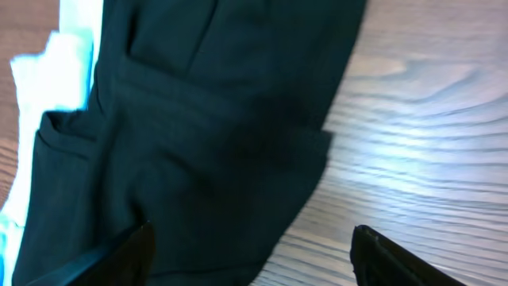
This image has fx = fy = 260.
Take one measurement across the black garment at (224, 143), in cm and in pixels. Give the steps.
True span ≈ 21.8 cm
Endpoints: (36, 143), (329, 143)
Span in pixels = 329 − 36 = 293 px
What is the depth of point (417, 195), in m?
0.157
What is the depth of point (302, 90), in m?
0.168
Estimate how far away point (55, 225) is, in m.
0.183
